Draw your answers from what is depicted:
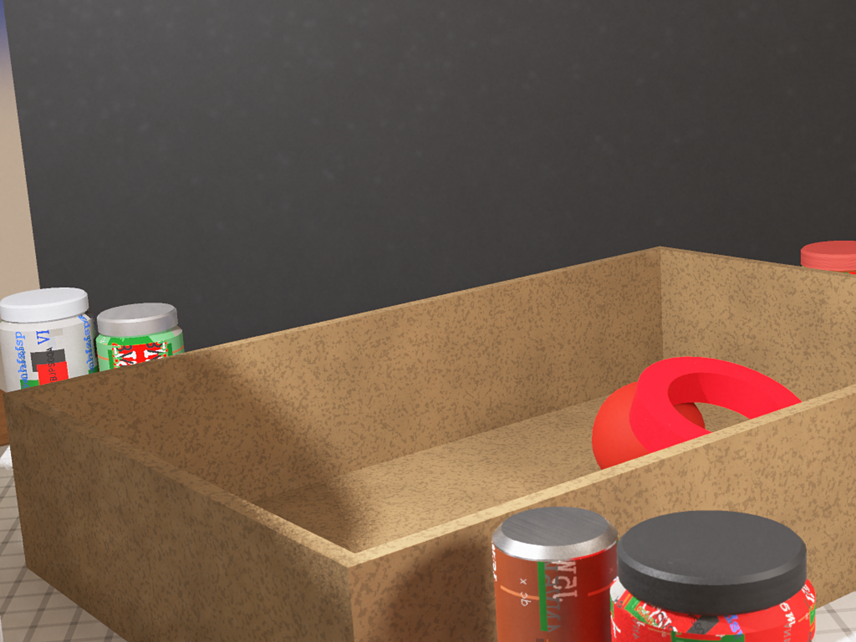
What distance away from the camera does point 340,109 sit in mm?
1422

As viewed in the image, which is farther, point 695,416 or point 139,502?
point 695,416

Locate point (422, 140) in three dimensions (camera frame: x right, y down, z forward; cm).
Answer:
(-0.5, -18.0, 143.4)

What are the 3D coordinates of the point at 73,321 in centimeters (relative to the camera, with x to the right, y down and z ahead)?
(-28.6, 0.0, 116.0)

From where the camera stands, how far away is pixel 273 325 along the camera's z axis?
4.813ft

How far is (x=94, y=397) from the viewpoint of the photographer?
95.5 cm

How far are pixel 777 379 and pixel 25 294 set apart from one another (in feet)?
2.040

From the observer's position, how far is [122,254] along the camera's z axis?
4.727 feet

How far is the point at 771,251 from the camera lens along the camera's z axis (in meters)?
1.483

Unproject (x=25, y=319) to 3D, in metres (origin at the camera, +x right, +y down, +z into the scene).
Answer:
(-0.321, -0.001, 1.148)

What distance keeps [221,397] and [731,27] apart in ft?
2.298

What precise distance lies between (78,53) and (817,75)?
73.1 centimetres

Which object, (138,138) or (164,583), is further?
(138,138)

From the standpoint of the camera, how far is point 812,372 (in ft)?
3.761

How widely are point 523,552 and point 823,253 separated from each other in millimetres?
686

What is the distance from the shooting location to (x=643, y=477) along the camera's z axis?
715 millimetres

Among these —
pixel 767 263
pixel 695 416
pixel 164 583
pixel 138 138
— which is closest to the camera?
pixel 164 583

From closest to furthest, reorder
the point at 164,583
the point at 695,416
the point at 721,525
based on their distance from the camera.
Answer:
the point at 721,525, the point at 164,583, the point at 695,416

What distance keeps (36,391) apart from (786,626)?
560 millimetres

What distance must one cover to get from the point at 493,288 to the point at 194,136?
42.1cm

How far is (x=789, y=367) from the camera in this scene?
1.165 metres

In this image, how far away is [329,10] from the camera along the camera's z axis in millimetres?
1400
